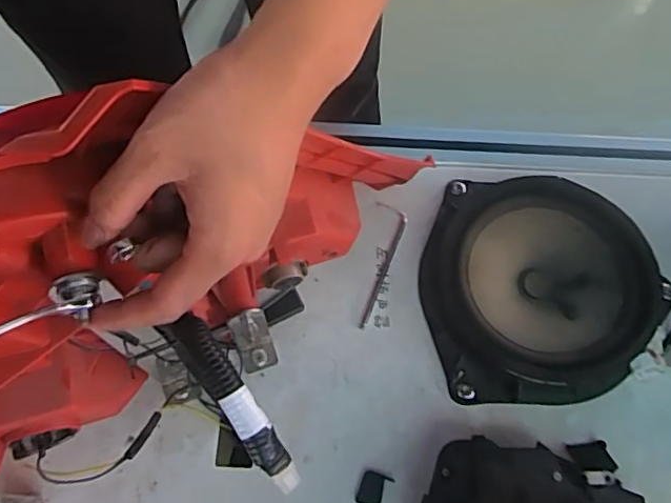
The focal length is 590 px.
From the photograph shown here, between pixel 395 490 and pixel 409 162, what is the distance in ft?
0.81

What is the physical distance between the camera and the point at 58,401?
34.7 cm

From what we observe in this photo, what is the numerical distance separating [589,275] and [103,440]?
14.82 inches

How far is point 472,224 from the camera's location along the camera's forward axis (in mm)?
451

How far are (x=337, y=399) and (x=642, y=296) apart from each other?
9.30 inches

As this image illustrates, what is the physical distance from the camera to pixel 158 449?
0.41 m

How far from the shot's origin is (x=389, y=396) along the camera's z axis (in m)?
0.43

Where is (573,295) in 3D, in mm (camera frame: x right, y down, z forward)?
(181, 33, 444)

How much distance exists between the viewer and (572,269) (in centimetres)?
45.3

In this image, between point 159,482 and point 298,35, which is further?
point 159,482

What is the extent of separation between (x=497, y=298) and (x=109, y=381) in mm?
278

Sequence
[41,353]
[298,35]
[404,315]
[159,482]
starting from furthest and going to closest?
[404,315]
[159,482]
[41,353]
[298,35]

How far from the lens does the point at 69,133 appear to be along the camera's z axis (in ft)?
0.77

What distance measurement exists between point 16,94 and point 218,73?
388mm

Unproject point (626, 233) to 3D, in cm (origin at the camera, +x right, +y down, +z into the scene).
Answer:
(22.3, -1.4, 44.6)

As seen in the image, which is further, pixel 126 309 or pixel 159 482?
pixel 159 482

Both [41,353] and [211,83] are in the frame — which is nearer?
[211,83]

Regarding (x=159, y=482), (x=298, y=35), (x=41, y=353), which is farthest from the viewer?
(x=159, y=482)

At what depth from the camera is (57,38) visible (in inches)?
16.81

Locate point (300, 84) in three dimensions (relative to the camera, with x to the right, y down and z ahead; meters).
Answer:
(-0.014, -0.068, 0.238)

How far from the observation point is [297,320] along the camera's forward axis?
0.45 metres

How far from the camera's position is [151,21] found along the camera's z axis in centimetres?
47.3

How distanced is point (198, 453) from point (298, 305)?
12.6cm
